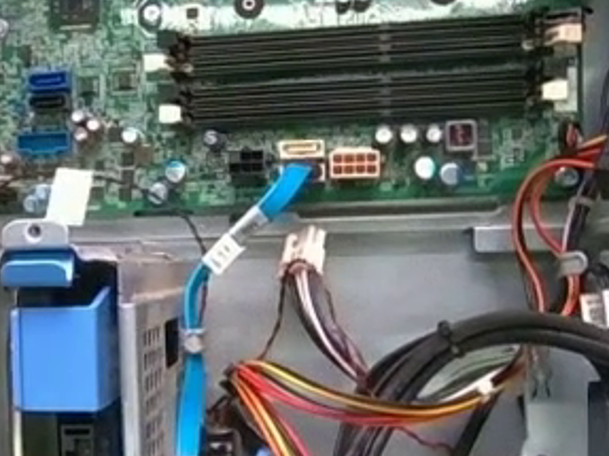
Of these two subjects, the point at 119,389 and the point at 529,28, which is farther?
the point at 529,28

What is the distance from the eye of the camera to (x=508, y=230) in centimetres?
34.6

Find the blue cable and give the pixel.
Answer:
[192, 395]

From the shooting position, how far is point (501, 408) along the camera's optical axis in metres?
0.355

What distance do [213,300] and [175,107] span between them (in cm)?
8.4

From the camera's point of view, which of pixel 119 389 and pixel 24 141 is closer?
pixel 119 389

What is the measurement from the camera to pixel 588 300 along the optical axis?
0.313 meters

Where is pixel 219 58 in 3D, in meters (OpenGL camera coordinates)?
(-0.035, 0.068, -0.341)

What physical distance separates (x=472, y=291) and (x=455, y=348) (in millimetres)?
60

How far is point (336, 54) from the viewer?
342mm

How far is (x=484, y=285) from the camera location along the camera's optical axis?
0.354 meters

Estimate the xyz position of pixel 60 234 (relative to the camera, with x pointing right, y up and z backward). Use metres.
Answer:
(-0.060, -0.001, -0.201)

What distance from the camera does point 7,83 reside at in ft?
1.143

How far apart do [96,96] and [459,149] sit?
14.7 centimetres

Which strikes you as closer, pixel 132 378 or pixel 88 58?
pixel 132 378

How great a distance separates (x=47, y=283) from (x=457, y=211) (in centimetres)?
20.0

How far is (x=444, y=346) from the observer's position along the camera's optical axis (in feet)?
0.981

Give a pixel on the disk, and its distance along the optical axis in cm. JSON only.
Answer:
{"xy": [66, 416], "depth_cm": 20.5}

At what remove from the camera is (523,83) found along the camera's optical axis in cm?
33.9
